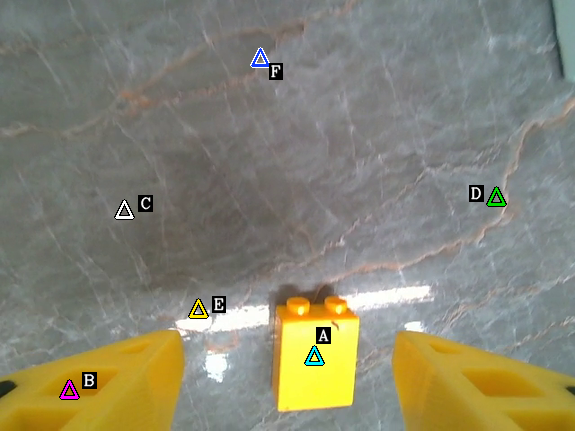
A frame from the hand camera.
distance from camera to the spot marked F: 13.4 centimetres
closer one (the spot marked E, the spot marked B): the spot marked B
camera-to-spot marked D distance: 16.2 centimetres
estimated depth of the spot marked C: 13.2 centimetres
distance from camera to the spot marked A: 13.9 centimetres
